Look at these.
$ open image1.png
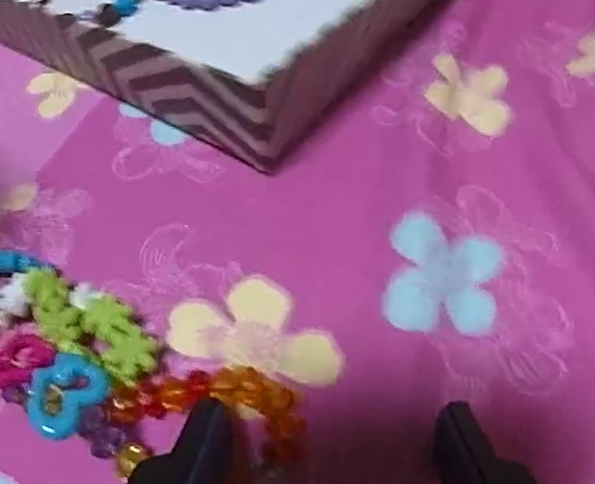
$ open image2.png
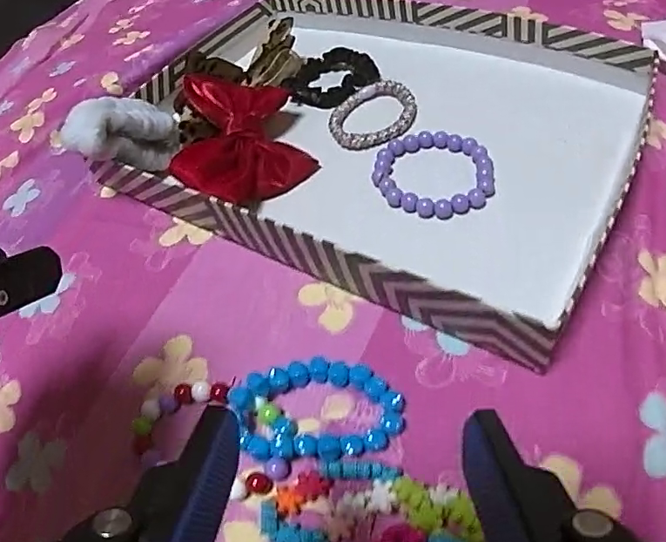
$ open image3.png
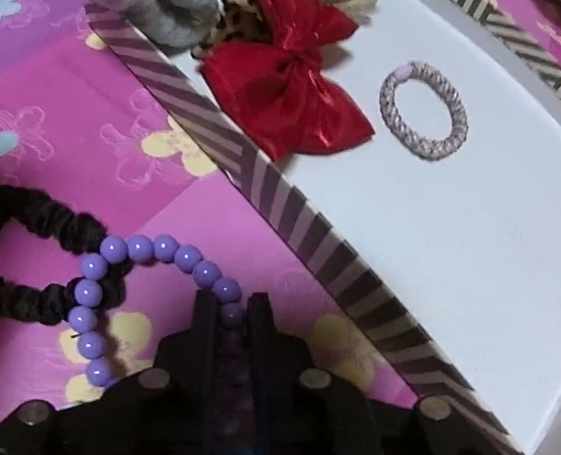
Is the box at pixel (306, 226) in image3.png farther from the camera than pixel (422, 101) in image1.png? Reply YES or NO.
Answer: NO
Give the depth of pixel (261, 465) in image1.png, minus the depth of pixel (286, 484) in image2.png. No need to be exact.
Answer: -8 cm
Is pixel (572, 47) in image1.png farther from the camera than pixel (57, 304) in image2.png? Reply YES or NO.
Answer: NO
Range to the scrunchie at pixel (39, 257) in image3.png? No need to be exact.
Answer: 13 cm
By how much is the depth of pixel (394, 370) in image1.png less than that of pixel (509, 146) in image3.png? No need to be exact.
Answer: 7 cm
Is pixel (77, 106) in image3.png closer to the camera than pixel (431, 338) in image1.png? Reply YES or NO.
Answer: NO
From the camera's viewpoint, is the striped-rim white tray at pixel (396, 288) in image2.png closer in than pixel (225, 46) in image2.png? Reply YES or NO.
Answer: YES
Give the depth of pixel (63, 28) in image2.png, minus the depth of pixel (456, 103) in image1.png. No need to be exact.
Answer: 46 cm
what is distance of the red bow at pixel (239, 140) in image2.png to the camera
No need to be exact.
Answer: 31 cm
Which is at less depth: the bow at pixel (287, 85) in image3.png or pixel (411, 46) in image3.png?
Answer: the bow at pixel (287, 85) in image3.png
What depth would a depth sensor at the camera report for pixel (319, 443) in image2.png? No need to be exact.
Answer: 20 cm
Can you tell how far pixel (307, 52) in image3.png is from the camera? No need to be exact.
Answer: 16 cm
